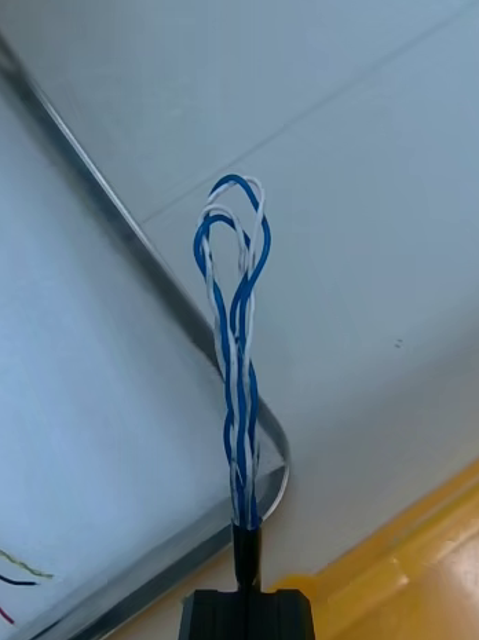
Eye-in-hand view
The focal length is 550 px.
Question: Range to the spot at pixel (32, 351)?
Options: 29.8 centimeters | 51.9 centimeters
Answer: 29.8 centimeters

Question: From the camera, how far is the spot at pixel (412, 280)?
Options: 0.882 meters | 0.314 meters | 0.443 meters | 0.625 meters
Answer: 0.314 meters

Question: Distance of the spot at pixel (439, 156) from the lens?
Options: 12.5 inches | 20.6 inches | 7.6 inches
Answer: 12.5 inches

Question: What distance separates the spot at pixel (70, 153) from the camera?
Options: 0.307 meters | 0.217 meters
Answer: 0.307 meters

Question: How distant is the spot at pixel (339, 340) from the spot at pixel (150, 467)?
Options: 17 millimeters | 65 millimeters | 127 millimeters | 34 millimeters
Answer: 127 millimeters

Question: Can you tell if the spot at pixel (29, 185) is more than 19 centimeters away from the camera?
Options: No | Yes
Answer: Yes

